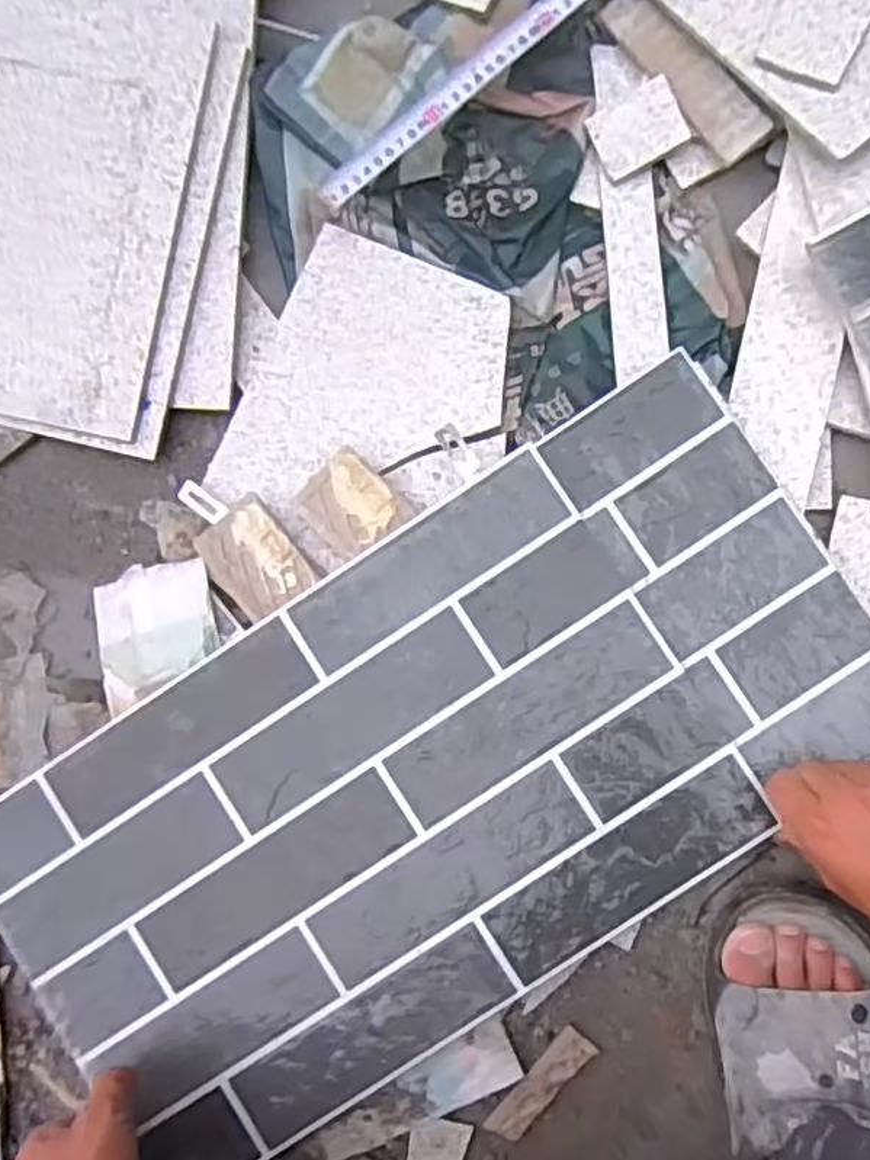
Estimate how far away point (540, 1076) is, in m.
0.574
